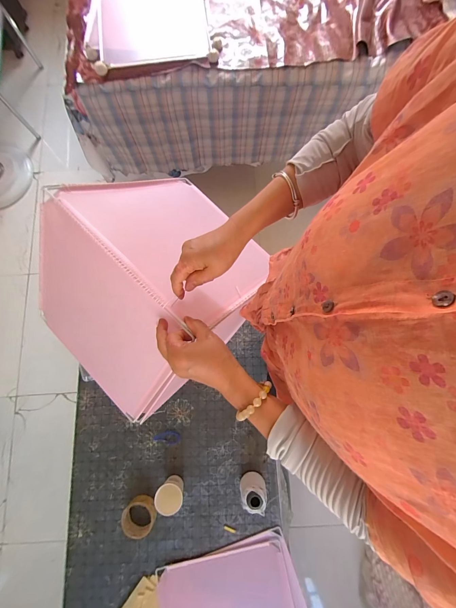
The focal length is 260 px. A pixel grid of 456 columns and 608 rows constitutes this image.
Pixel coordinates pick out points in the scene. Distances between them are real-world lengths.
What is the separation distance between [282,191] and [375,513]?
35.8 cm

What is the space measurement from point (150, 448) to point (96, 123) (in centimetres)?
114.0

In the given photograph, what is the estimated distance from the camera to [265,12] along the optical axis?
91.8 centimetres

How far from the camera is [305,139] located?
106.6cm

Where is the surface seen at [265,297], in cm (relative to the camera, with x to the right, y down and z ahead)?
(5.3, -0.9, 36.6)

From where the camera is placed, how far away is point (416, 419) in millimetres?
149

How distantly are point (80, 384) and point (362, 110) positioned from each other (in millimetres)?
958

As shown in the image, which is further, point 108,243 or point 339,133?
point 108,243

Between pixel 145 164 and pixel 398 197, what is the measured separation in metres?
1.193

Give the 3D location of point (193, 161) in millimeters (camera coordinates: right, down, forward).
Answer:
(-147, -609, 1121)

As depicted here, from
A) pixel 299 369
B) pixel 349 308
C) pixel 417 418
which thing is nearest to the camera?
pixel 417 418

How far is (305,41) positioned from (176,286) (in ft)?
3.365

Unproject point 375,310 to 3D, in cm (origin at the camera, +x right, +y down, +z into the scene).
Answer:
(9.4, 0.4, 16.7)

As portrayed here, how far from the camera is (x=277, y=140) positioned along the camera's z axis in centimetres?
106.6

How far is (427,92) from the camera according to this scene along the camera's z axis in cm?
17.7

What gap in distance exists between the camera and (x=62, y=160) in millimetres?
1648

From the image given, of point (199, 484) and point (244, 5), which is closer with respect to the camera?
point (199, 484)

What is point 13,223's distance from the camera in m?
1.481

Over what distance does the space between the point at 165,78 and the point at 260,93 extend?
31.3 cm

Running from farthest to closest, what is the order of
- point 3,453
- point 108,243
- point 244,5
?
1. point 3,453
2. point 244,5
3. point 108,243

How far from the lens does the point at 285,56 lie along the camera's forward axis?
2.797ft

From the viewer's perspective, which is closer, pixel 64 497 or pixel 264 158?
pixel 264 158

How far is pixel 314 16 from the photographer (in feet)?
2.971
